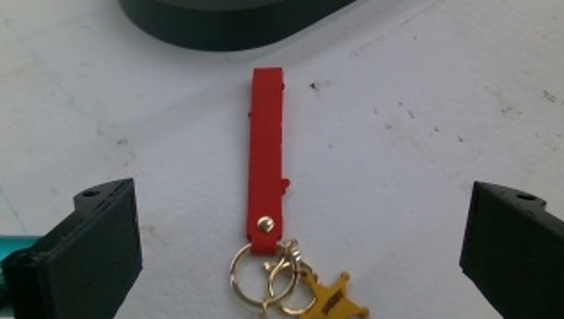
If I'm looking through this camera, how far away is the gold star charm at x=336, y=303?
16.5 cm
If I'm looking through this camera, how far away is the red strap at x=266, y=156?
19.7 cm
If I'm looking through this camera, how far away is pixel x=75, y=61?
23.4 cm
If I'm looking through this camera, how far away is pixel x=148, y=124?
21.2 cm
If I'm looking through this camera, how far away is pixel x=59, y=105?
21.4 cm
